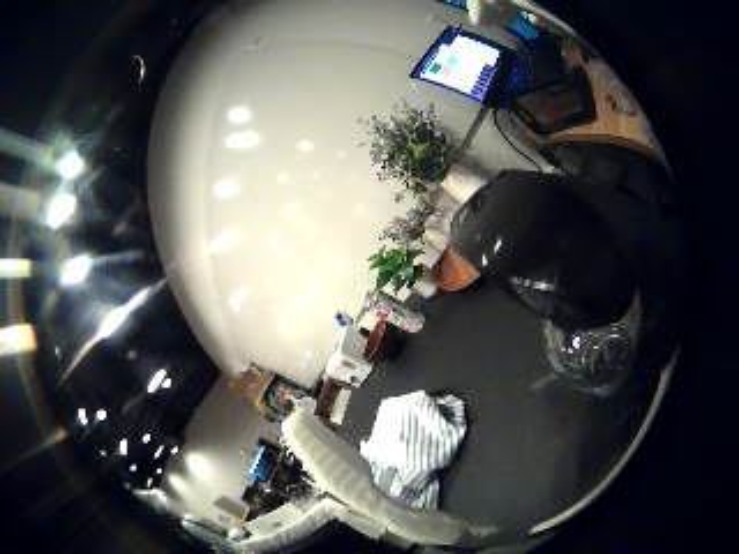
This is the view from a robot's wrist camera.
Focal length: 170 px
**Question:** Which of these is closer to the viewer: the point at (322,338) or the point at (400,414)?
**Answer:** the point at (400,414)

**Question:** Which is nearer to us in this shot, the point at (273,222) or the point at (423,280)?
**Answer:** the point at (423,280)

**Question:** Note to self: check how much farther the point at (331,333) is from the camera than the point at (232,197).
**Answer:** 38 centimeters

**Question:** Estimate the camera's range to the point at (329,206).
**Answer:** 71 centimeters

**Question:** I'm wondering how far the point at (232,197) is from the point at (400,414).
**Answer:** 122 centimeters

